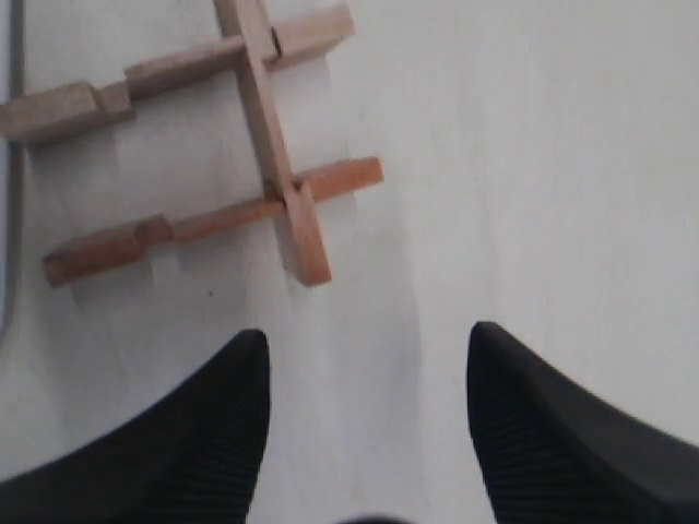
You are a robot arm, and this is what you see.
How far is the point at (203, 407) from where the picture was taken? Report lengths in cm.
8.2

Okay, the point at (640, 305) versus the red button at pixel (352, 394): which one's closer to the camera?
Red button not found

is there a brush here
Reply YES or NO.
NO

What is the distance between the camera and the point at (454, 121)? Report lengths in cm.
16.3

